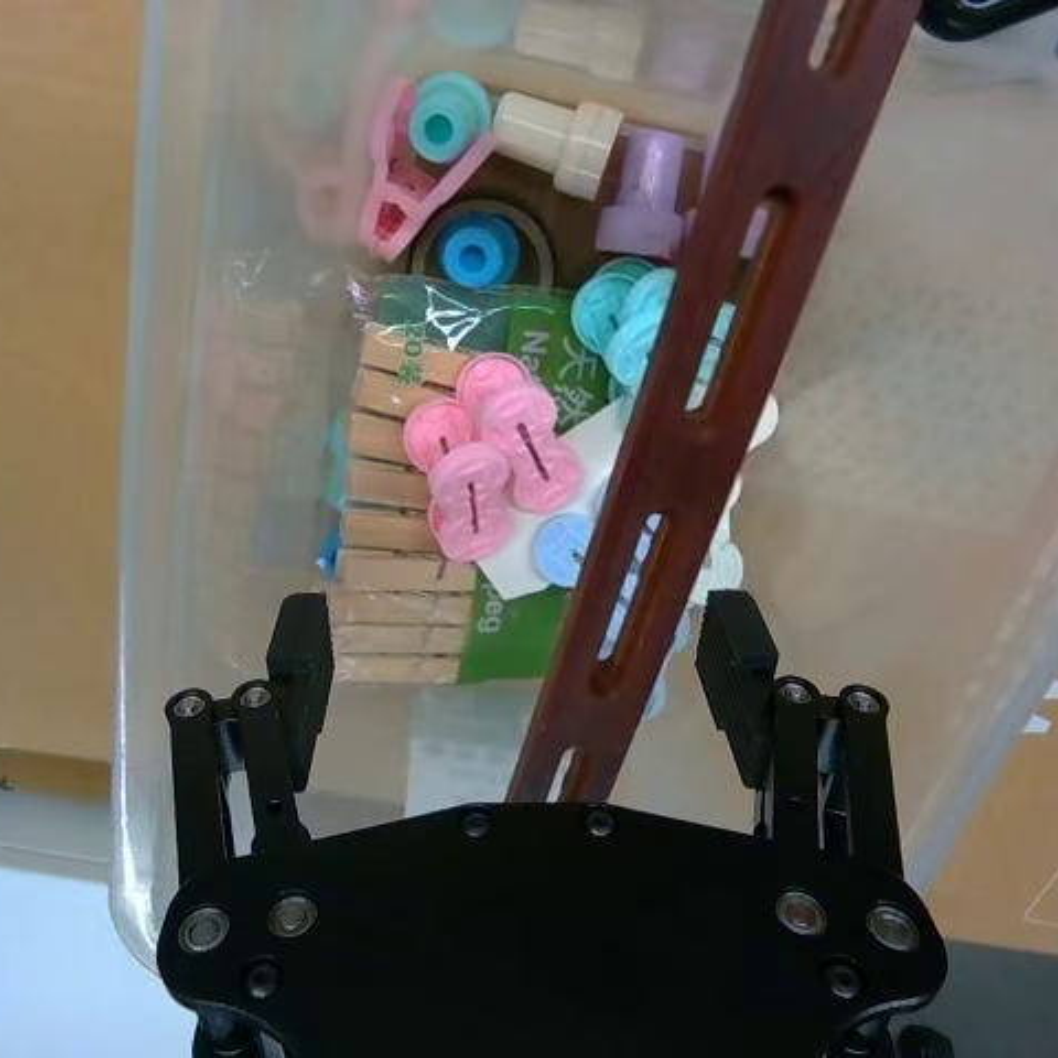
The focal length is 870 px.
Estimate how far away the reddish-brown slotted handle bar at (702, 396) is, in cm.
13.4
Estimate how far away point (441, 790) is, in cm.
29.0
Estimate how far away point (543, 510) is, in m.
0.284
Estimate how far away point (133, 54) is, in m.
0.274
